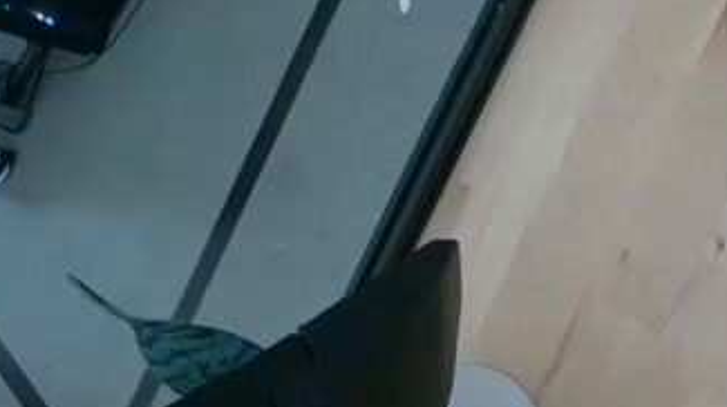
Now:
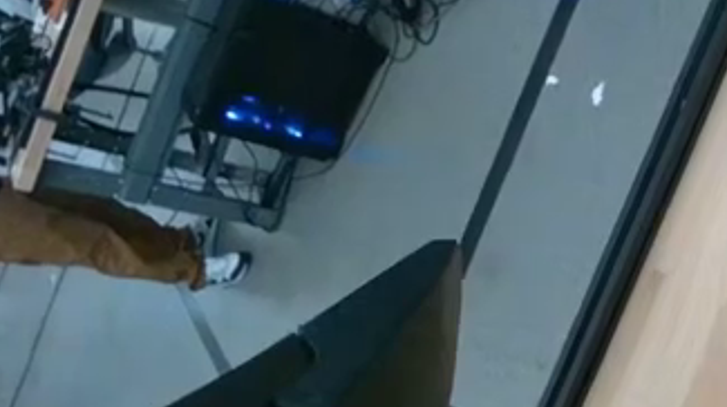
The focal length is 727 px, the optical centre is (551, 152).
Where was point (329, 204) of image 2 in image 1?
[92, 104]
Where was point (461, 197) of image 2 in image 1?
[252, 103]
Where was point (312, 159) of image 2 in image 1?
[68, 52]
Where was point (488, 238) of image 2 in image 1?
[281, 145]
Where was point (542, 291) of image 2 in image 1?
[339, 204]
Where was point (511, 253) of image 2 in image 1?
[306, 164]
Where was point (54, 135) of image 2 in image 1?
out of view
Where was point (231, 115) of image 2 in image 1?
out of view
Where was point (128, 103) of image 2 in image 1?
out of view
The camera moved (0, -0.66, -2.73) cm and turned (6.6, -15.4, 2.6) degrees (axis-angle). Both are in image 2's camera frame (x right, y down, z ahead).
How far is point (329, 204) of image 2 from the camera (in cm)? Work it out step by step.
In image 1: (92, 104)
Lens distortion: small
Without the rotation = (92, 104) rotated by (-6.6, 15.4, -2.6) degrees = (331, 203)
Shift in x = 331 − 329 = 2 px, too small to triangulate
Depth ≈ 252.1 cm
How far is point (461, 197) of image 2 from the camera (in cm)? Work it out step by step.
In image 1: (252, 103)
Lens distortion: small
Without the rotation = (252, 103) rotated by (-6.6, 15.4, -2.6) degrees = (463, 196)
Shift in x = 463 − 461 = 2 px, too small to triangulate
Depth ≈ 199.9 cm
